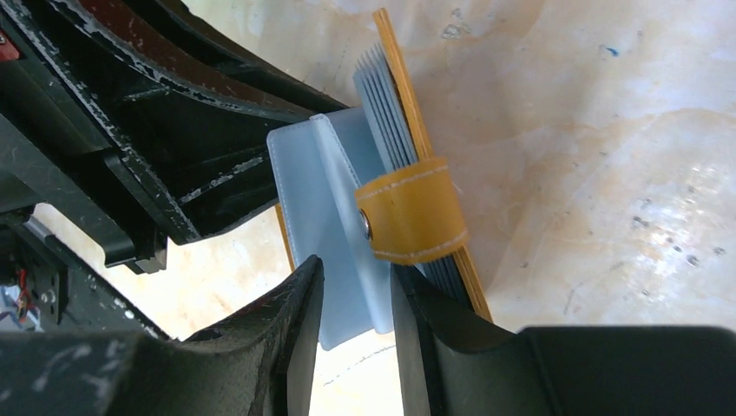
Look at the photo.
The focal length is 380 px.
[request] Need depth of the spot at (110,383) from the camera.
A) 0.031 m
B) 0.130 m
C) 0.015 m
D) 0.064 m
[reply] A) 0.031 m
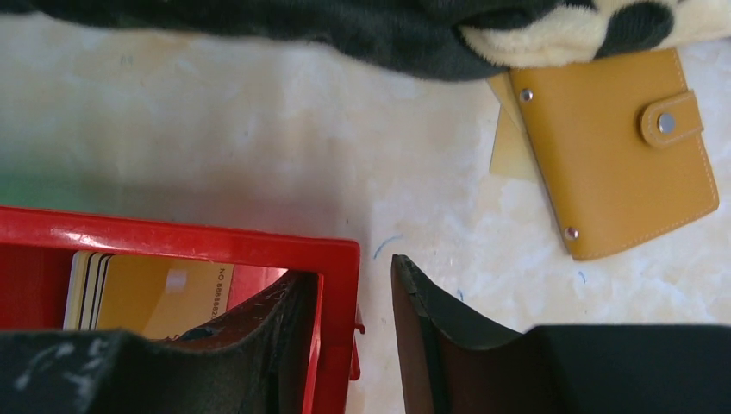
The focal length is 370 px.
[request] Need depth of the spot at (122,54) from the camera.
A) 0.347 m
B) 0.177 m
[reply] B) 0.177 m
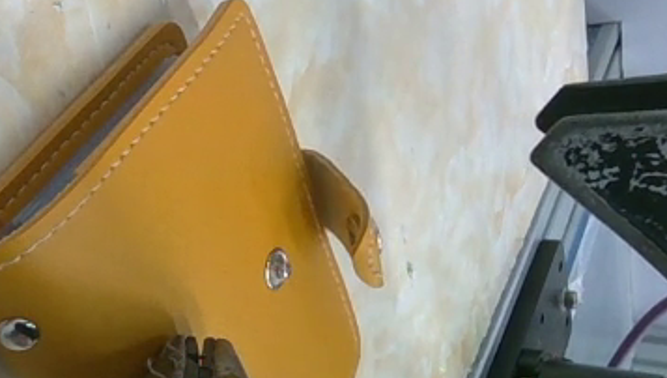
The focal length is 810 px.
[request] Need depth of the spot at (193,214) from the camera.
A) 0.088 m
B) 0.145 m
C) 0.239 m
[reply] B) 0.145 m
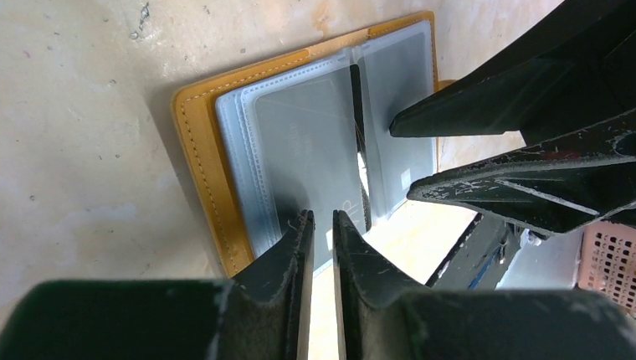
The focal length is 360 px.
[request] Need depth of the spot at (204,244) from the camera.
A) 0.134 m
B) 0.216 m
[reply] A) 0.134 m
